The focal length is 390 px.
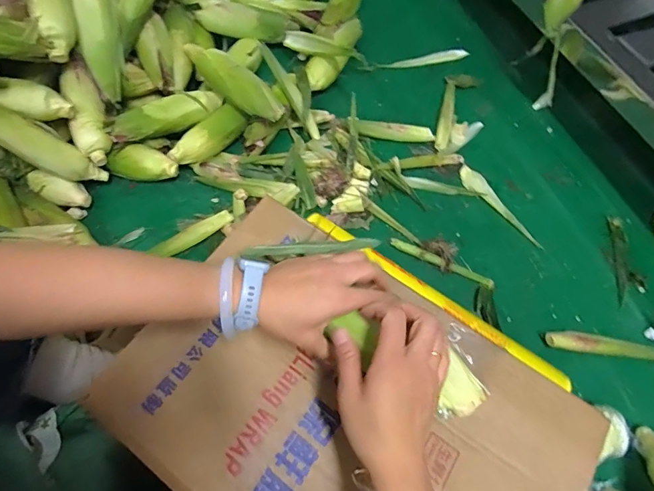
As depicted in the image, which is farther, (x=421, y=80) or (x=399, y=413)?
(x=421, y=80)

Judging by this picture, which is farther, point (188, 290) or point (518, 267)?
point (518, 267)

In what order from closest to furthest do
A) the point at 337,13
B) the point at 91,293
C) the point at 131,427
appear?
the point at 91,293 < the point at 131,427 < the point at 337,13

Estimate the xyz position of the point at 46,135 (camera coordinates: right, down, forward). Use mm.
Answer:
(-463, -181, 599)

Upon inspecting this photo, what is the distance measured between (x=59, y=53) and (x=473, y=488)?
79.4cm

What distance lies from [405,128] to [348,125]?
0.12 m

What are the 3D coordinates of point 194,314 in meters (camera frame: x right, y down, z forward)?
(-0.111, 0.057, 0.312)

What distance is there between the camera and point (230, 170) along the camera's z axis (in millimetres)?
720

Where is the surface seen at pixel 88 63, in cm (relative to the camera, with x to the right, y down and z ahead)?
(-40.1, -30.5, 61.7)

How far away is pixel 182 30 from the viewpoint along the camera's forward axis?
781mm

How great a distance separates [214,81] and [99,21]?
0.21 m

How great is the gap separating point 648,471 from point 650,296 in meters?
0.30

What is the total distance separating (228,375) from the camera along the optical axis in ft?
1.26

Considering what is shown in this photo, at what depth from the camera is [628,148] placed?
2.938 ft

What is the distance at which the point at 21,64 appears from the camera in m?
0.58

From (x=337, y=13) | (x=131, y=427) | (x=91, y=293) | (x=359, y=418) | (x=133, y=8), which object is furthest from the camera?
(x=337, y=13)

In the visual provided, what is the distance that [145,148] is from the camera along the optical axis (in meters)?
0.68

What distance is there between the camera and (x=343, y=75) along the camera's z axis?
0.87m

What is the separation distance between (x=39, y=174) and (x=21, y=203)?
0.06 metres

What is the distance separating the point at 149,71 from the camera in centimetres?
68.3

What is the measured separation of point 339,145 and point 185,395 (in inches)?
22.27

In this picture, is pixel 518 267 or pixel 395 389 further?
pixel 518 267

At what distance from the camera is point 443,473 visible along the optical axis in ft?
1.21
